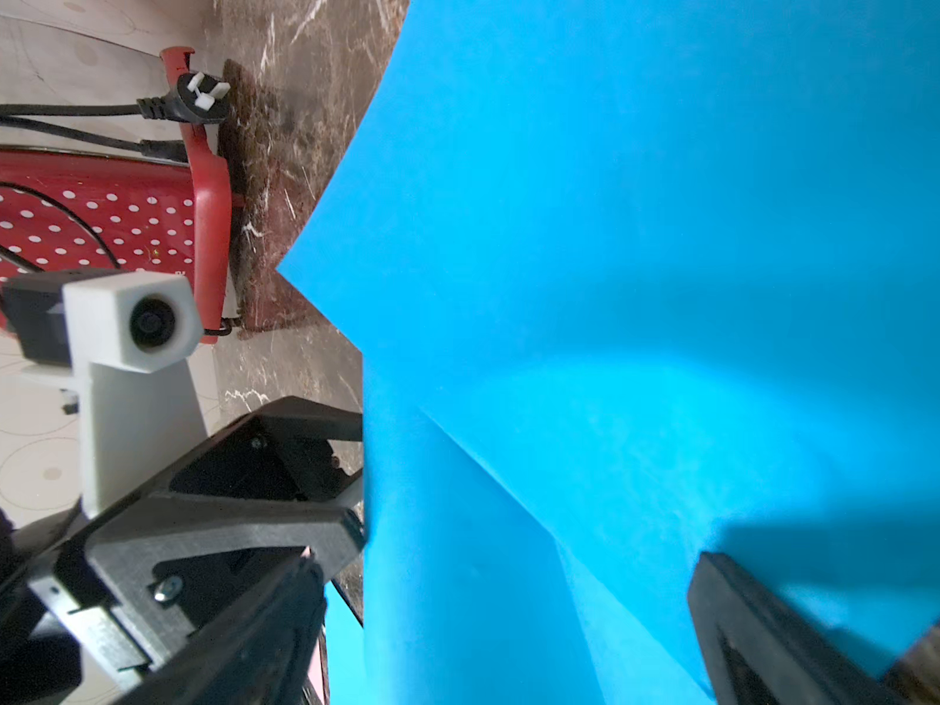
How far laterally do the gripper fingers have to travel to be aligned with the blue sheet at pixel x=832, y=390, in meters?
Probably 0.061 meters to the right.
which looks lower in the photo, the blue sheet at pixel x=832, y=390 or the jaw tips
The jaw tips are lower in the photo.
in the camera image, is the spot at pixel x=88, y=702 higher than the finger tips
No.
